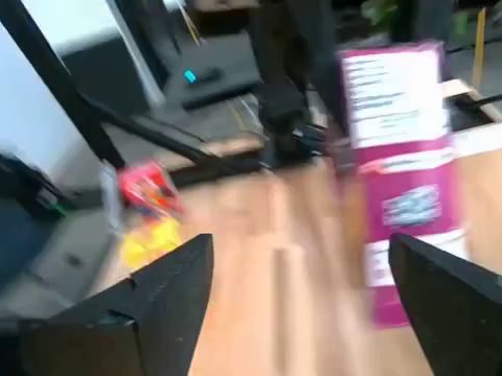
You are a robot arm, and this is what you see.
Operator: Looking through the gripper camera, what's the vertical distance between the gripper's aim line and the pink Raisin Bran box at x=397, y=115? Answer in cm. Round it. Answer in JSON. Count down as positive.
Robot: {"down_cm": -3}
Operator: How far forward, along the gripper's axis, is the pink Raisin Bran box from the tips of the jaws? Answer in cm. Round it. Answer in JSON.
Robot: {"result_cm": 4}
Operator: What left-right shift would put the TCP in line with the pink Raisin Bran box? Answer in cm. Round it. Answer in JSON. Count right as positive.
Robot: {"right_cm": 4}
